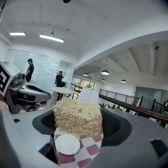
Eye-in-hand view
- The scrubber seen at (78, 115) is how far from the camera?
a. 0.2 ft b. 0.4 ft
- a
- The point at (86, 49) is how far from the camera?
a. 18.7 ft b. 12.4 ft c. 8.2 ft d. 28.1 ft
- c
- The point at (65, 64) is how far from the camera?
a. 6.0 ft b. 12.5 ft
- b
- The point at (121, 98) is how far from the camera?
a. 17.5 ft b. 36.0 ft
- a
